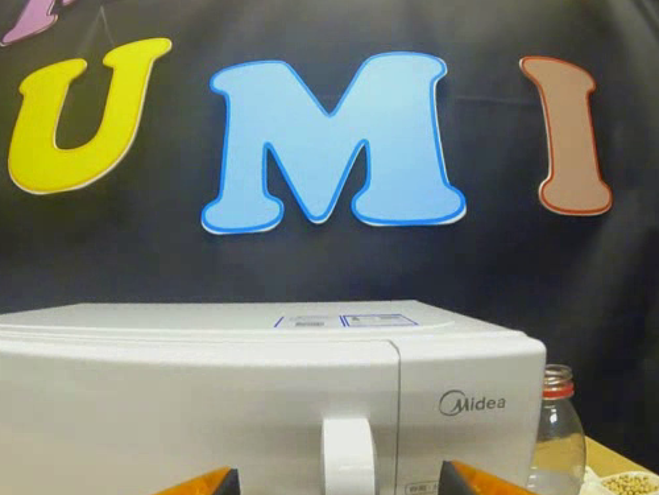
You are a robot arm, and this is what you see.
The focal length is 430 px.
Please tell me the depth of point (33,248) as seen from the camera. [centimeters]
roughly 53.7cm
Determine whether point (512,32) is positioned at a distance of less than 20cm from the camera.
no
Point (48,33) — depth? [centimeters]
roughly 63.1cm
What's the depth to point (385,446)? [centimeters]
roughly 16.4cm
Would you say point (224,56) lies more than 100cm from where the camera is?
no
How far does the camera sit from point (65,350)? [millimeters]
roughly 166mm
